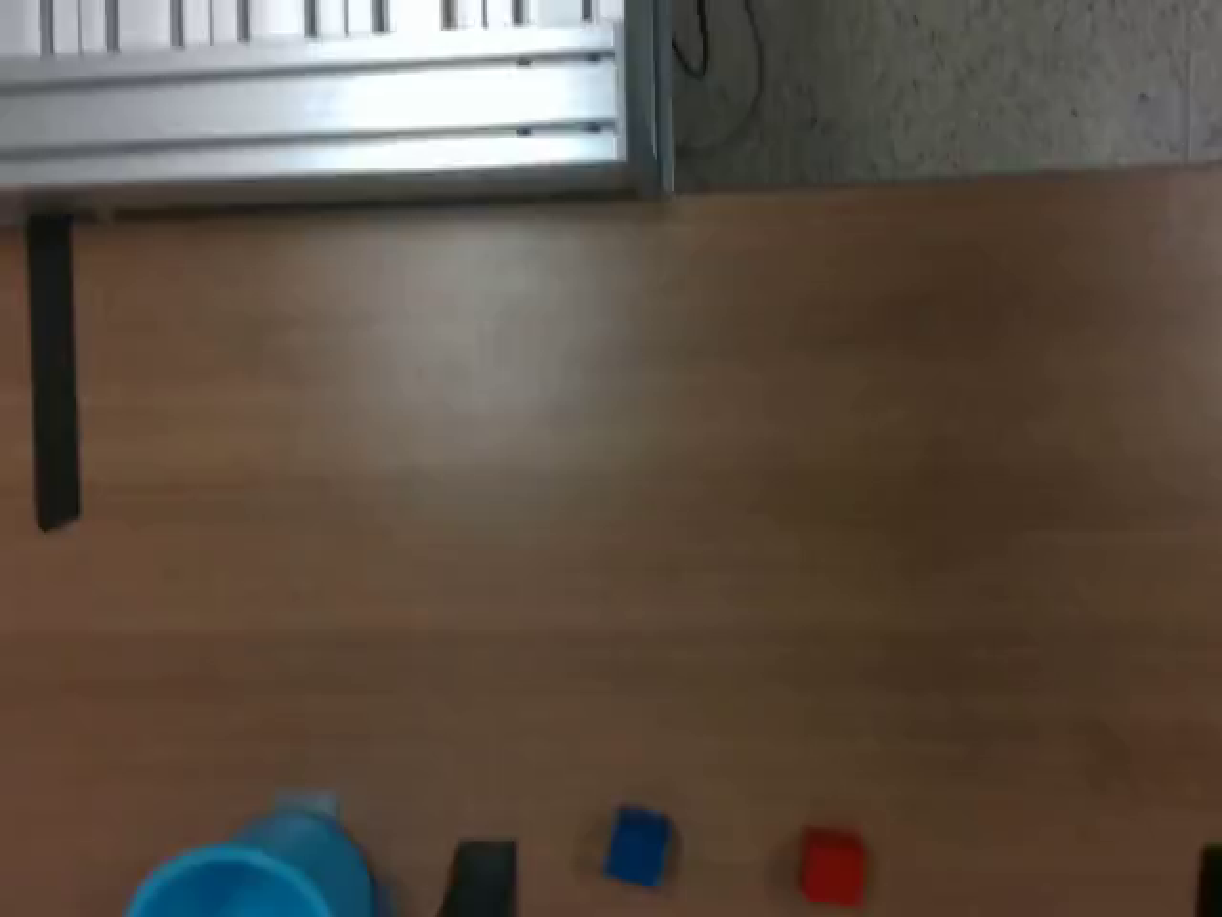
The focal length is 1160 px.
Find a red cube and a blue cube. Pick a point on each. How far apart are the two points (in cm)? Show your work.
Red cube: pixel (833, 854), depth ≈ 52.5 cm
Blue cube: pixel (642, 831), depth ≈ 53.5 cm
Offset across the image ≈ 8.5 cm
Depth offset = 53.5 − 52.5 = 1.0 cm
Distance = √(offset across the image² + depth offset²) = √(8.5² + 1.0²) = 8.6 cm
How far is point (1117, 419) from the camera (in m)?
0.53
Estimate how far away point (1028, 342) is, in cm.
53.6
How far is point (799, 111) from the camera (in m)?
1.27
